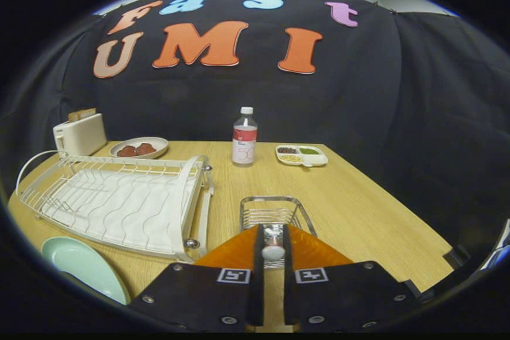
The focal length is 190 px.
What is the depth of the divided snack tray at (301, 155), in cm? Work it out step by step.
Actual size ~ 15.6 cm
Opposite edges: (275, 153), (327, 158)
Size in the image = sqrt((327 - 275)**2 + (158 - 153)**2) = 52 px
Distance from the camera = focal length * actual size / size in the image = 190 * 15.6 / 52 = 57.0 cm
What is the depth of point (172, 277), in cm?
6.1
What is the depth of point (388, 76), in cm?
68.1
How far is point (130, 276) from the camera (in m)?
0.151
